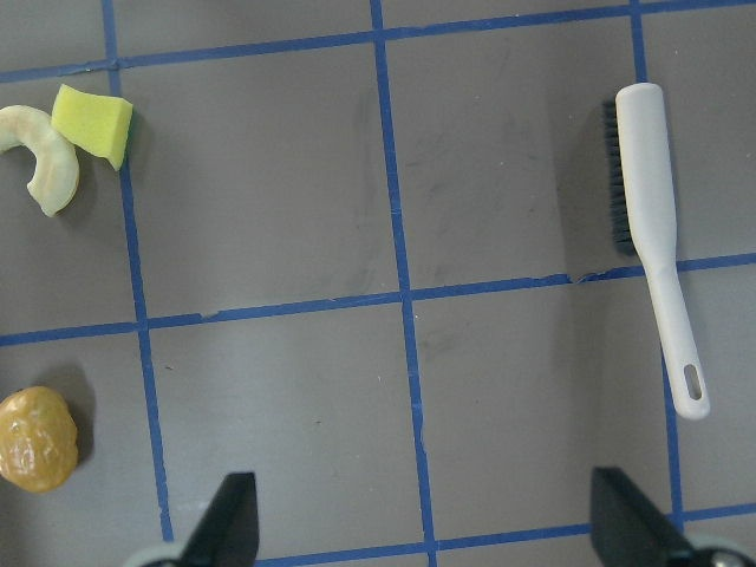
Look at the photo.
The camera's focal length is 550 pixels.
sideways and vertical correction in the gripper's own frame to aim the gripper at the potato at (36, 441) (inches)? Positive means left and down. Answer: 11.9, 4.1
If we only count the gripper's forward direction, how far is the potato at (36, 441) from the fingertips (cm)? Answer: 28.5
